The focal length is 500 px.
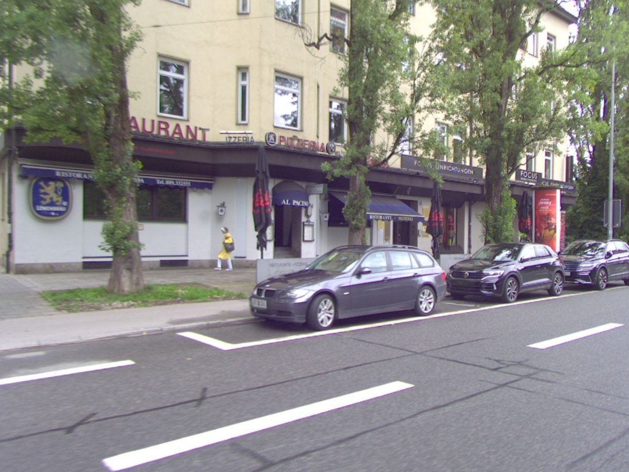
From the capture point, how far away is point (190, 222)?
64.9 ft

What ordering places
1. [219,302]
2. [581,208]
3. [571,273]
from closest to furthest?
[219,302]
[571,273]
[581,208]

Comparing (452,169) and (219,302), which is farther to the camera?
(452,169)

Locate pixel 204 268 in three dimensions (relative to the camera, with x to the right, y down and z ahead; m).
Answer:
(-4.18, 1.21, 19.12)

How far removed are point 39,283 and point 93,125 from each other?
4.72 meters

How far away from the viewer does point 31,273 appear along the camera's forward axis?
1662 cm

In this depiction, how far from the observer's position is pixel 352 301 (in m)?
8.95

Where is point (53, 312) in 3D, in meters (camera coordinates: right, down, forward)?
(-5.05, 1.42, 9.85)

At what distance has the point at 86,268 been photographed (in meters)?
17.6

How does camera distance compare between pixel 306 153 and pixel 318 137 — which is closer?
pixel 306 153

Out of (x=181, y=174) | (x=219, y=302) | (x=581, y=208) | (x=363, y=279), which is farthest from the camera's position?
(x=581, y=208)

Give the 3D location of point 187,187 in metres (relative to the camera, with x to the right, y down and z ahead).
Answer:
(-4.97, -1.82, 19.80)

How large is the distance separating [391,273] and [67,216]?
41.2ft

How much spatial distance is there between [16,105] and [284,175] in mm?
10668

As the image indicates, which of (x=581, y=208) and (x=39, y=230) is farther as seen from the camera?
(x=581, y=208)

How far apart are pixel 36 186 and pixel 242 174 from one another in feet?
23.2

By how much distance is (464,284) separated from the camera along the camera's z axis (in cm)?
1270

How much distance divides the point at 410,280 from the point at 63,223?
1277 centimetres

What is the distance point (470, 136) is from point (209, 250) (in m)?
11.4

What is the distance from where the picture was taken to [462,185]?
27.8 meters

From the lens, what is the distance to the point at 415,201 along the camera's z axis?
91.0ft

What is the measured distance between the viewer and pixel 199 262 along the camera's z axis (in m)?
20.0

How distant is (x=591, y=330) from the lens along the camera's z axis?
822 cm
